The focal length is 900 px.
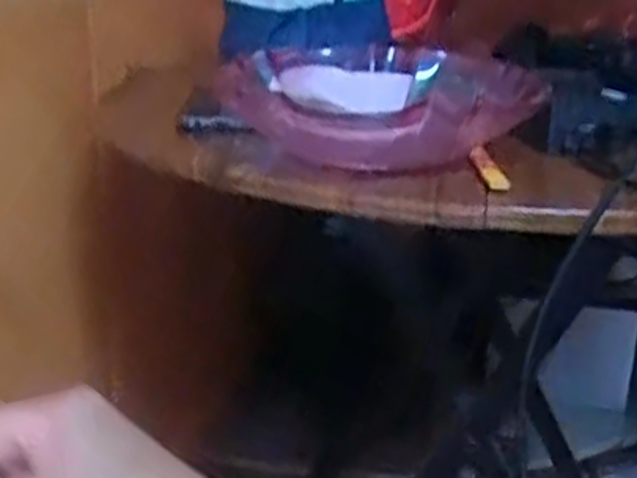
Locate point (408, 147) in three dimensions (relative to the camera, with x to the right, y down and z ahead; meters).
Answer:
(0.064, -0.066, 0.639)

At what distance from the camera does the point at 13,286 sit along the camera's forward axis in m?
0.952

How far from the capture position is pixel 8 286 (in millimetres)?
945

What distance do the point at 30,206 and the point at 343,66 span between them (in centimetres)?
35.7

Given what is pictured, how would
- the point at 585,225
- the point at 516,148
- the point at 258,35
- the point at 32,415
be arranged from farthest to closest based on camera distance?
the point at 258,35 → the point at 516,148 → the point at 585,225 → the point at 32,415

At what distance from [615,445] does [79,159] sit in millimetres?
1094

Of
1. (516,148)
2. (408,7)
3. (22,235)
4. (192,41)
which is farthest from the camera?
(408,7)

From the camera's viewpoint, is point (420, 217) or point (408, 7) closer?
point (420, 217)

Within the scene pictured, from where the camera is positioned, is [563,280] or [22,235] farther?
[22,235]

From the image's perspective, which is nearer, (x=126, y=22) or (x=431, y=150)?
(x=431, y=150)

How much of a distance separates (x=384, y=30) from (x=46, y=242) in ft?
1.459

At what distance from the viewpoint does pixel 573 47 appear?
1.344 m

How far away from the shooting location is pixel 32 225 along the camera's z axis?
94.9cm

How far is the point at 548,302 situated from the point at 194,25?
31.81 inches

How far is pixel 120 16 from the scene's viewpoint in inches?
53.14

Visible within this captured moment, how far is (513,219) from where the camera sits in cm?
58.6

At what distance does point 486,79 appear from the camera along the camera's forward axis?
80.3 cm

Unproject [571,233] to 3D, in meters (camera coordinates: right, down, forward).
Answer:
(0.170, -0.004, 0.596)

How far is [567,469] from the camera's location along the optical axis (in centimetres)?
137.5

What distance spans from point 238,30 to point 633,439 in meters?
0.999

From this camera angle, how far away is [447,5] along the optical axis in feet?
5.380

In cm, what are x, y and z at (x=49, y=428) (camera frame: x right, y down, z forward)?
(-9.9, 7.0, 33.5)

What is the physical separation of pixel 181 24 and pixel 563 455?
0.865m
